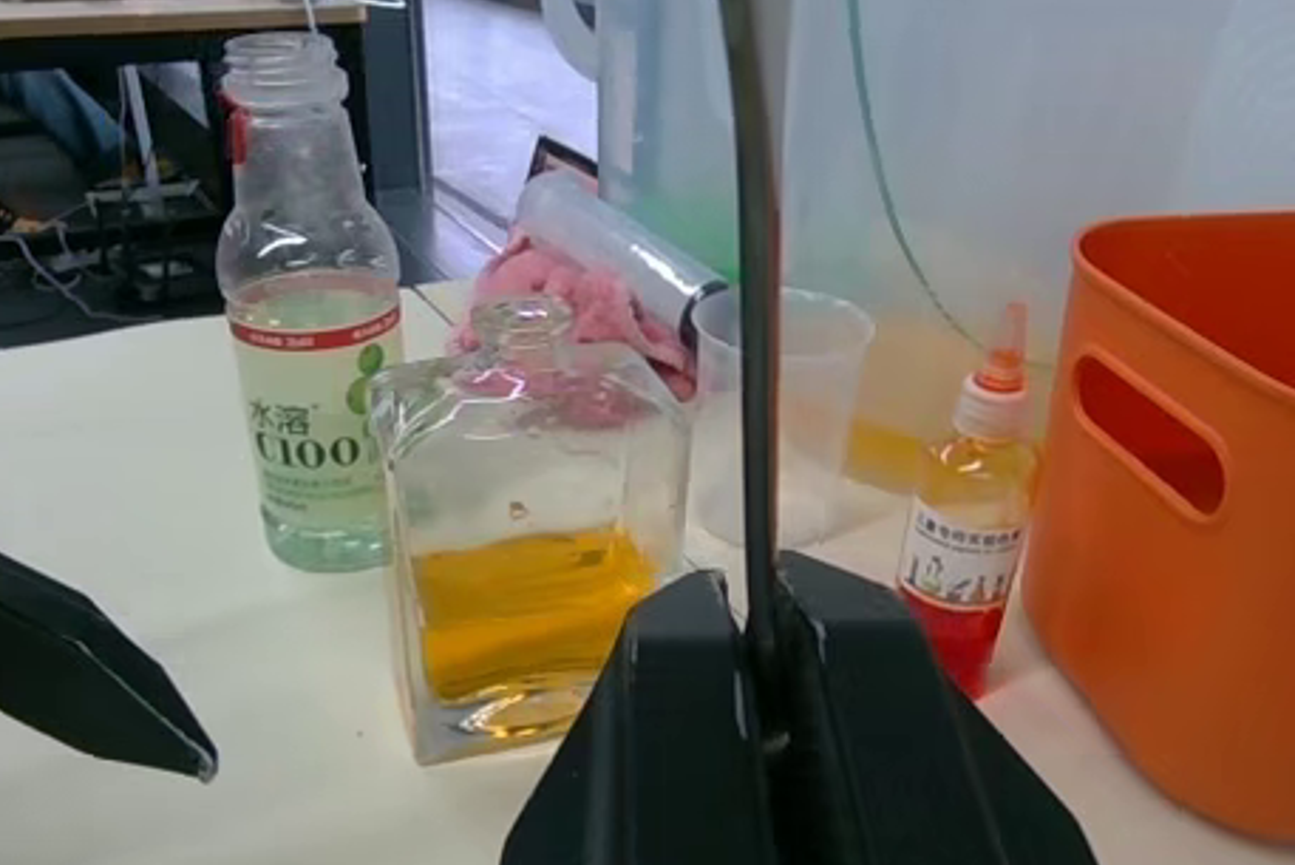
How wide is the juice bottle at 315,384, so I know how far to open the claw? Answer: I'd estimate 6.2 centimetres.
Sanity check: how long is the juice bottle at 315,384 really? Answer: Roughly 19.6 centimetres.
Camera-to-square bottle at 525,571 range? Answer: Approximately 34.6 centimetres.
